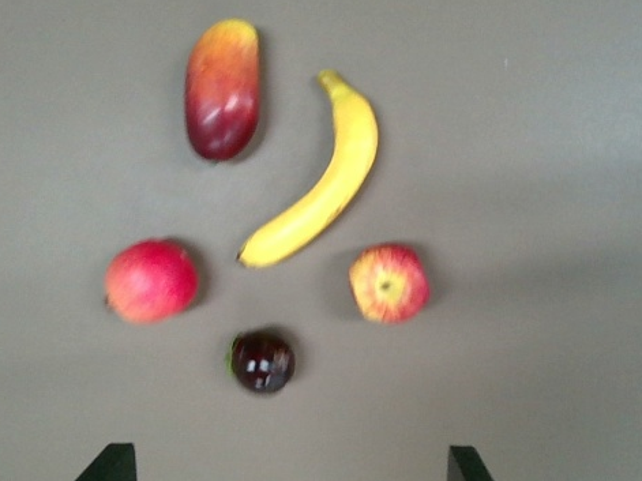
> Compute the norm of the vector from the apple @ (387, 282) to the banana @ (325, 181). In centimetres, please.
10.3 centimetres
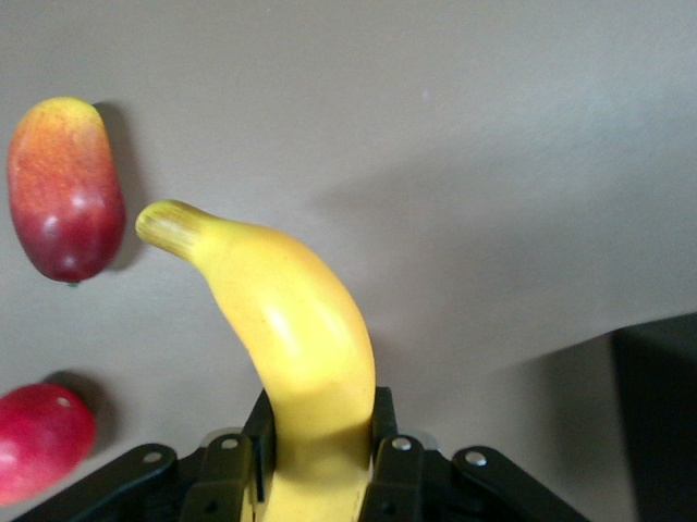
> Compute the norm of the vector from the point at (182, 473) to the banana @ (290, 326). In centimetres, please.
4.8 centimetres
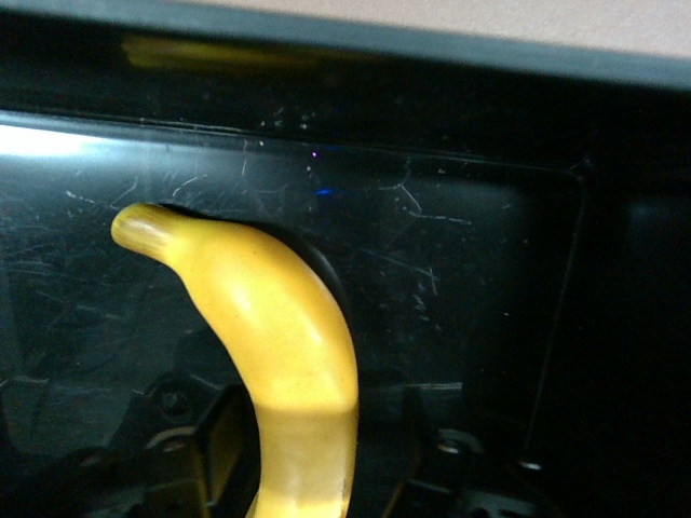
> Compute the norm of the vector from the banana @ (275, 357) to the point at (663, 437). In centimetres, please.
11.5 centimetres
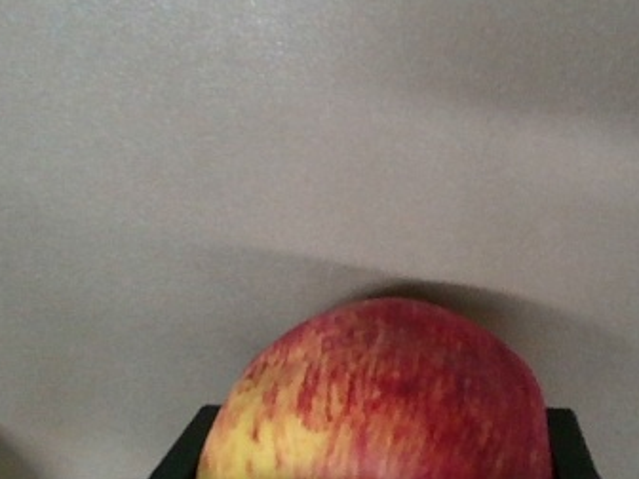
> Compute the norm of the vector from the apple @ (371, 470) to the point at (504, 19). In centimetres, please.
8.7 centimetres
